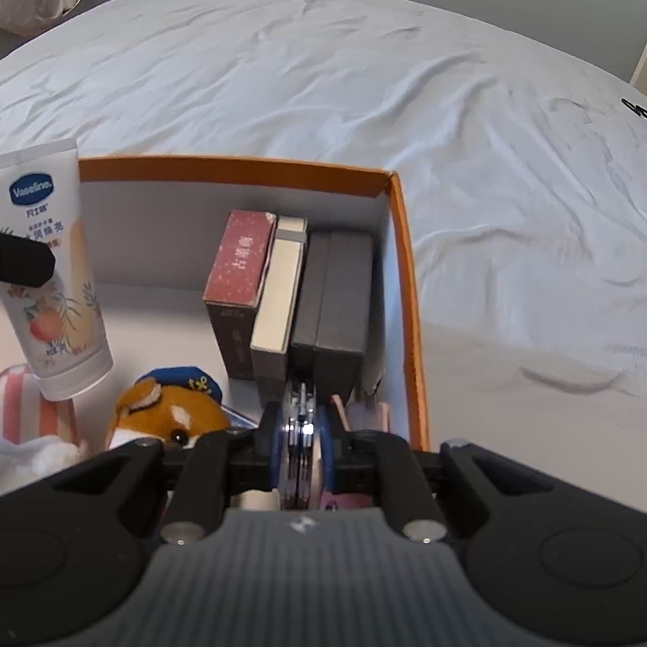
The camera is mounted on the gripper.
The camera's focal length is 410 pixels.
### Which half, bottom or top, does the tube occupy after the frame is given a three-quarter turn anticlockwise?
A. bottom B. top
B

### If the tube swapped spots with whatever lies at the centre of the frame, would the tube head right or left?
A. left B. right
B

